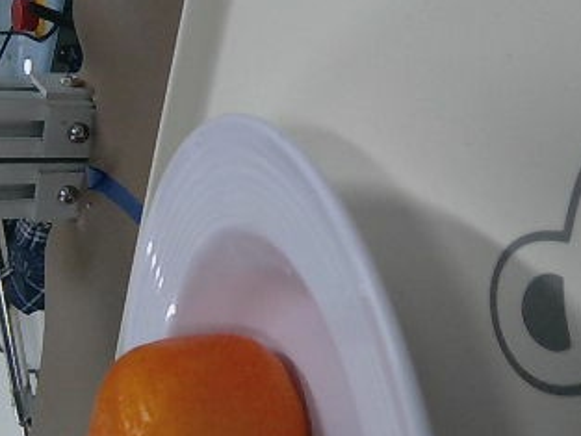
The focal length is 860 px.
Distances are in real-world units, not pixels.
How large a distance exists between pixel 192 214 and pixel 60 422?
24.4 centimetres

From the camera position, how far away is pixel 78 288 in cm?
43.0

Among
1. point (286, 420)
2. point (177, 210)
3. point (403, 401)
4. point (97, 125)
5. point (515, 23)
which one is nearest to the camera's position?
point (403, 401)

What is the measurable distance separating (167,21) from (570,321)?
0.688ft

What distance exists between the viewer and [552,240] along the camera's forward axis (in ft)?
0.618

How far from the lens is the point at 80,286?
1.403ft

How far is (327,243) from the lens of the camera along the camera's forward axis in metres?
0.193

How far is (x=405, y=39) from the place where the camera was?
0.735ft

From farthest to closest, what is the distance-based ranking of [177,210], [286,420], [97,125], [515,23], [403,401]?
[97,125] > [177,210] > [286,420] > [515,23] > [403,401]

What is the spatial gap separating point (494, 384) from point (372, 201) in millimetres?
61

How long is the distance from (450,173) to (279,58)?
8.4 centimetres

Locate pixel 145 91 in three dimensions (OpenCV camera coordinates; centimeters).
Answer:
(-6.0, -5.3, 35.5)

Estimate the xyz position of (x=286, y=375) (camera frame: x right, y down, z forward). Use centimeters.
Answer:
(-0.1, 4.4, 24.1)

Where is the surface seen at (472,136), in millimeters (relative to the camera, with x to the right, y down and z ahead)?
(44, -20, 207)

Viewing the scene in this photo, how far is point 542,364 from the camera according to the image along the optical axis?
192 mm

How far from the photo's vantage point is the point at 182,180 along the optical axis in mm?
274

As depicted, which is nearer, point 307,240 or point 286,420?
point 307,240

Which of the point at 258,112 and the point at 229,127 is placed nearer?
the point at 229,127

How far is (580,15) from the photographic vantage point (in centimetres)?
17.9

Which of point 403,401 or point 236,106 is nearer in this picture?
point 403,401

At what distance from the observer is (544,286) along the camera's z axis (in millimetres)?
191

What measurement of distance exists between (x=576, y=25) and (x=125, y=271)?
0.815 ft

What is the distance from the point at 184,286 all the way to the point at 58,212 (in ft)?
0.514
